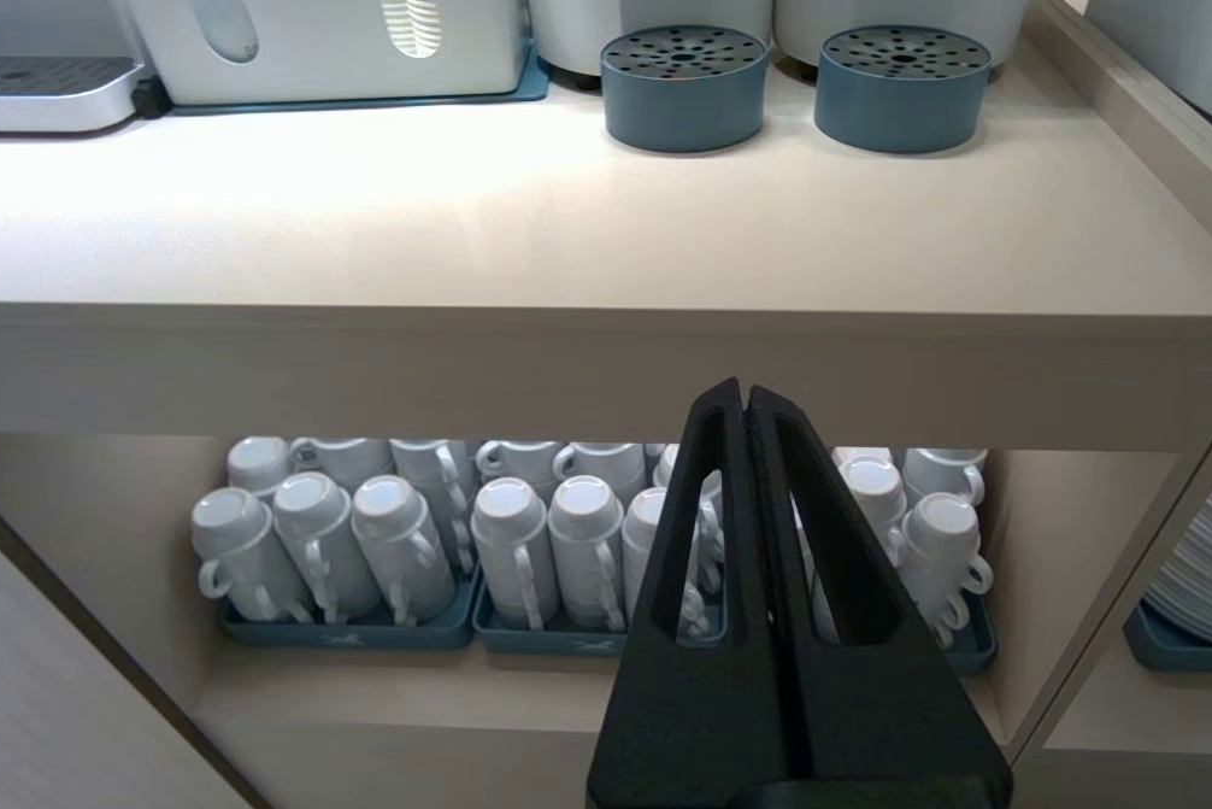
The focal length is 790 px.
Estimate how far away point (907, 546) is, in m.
0.743
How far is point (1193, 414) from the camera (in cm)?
45.3
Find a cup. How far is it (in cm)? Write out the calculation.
Pixel: (249, 574)
Endpoints: (208, 495), (269, 621)
Apparent size = √((269 - 208)² + (621 - 495)²) = 140 px
Real size ≈ 14.4 cm
Distance from the camera = focal length × real size / apparent size = 790 × 14.4 / 140 = 81.3 cm
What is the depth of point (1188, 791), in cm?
80.7
